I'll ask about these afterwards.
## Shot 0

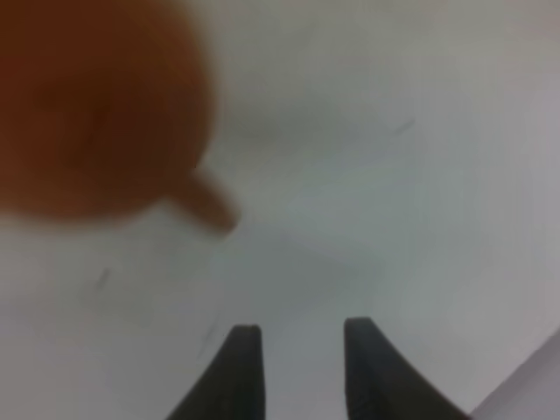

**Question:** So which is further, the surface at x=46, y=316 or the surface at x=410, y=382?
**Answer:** The farther one is the surface at x=46, y=316.

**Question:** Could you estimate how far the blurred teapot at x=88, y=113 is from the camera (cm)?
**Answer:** The camera is 20.0 centimeters from the blurred teapot at x=88, y=113.

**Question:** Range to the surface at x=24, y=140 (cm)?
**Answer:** 19.5 centimeters.

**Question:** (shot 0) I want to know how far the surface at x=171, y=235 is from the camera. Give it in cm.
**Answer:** Looks like 23.6 centimeters.

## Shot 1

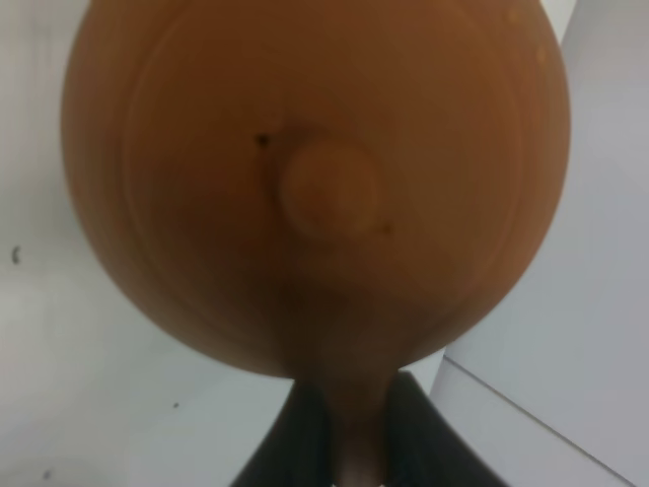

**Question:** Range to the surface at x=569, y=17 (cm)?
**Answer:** 41.3 centimeters from the camera.

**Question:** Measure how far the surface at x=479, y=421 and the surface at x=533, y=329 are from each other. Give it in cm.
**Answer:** My estimate is 11.7 centimeters.

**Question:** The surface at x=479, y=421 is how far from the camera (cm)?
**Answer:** Roughly 57.4 centimeters from the viewpoint.

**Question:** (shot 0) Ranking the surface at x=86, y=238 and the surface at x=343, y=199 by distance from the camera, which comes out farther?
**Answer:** Looks like the surface at x=343, y=199.

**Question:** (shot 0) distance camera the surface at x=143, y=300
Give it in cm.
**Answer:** Its depth is about 24.4 centimeters.

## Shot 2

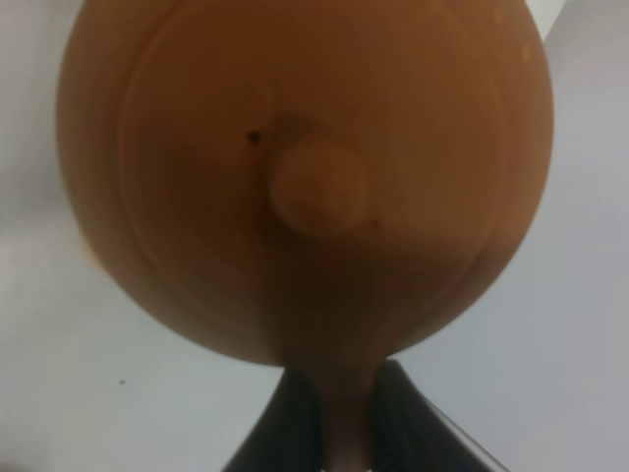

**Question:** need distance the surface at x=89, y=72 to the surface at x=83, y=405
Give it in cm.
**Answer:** About 16.1 centimeters.

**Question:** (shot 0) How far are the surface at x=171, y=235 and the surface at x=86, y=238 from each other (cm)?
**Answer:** Best guess: 3.6 centimeters.

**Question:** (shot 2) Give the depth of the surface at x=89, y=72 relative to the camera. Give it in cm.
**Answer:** That's 15.3 centimeters.

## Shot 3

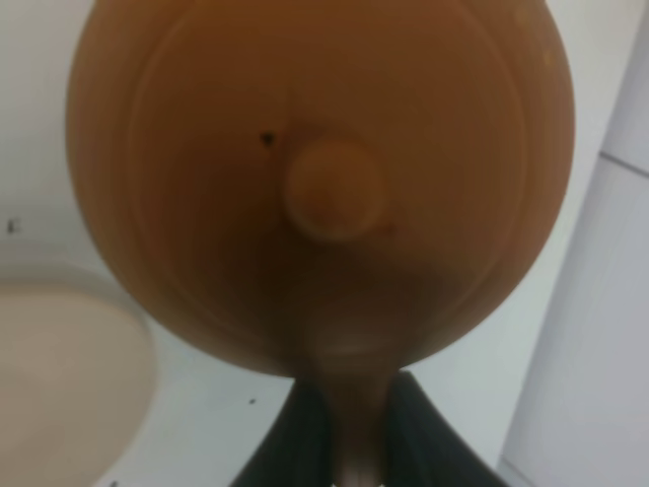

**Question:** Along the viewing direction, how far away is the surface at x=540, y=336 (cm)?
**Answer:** Estimated at 55.2 centimeters.

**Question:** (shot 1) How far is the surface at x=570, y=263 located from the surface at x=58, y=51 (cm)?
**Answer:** They're about 41.0 centimeters apart.

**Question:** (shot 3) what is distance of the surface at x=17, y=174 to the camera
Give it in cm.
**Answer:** 16.3 centimeters, roughly.

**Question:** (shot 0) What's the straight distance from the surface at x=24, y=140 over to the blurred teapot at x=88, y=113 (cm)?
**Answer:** Close to 2.5 centimeters.

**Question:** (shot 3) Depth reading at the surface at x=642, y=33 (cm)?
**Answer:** 35.0 centimeters.

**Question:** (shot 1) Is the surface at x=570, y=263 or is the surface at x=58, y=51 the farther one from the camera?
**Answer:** The surface at x=570, y=263 is deeper.

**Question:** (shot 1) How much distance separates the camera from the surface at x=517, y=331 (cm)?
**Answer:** Maybe 52.1 centimeters.

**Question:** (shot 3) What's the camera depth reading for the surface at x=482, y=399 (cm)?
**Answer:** Close to 51.2 centimeters.

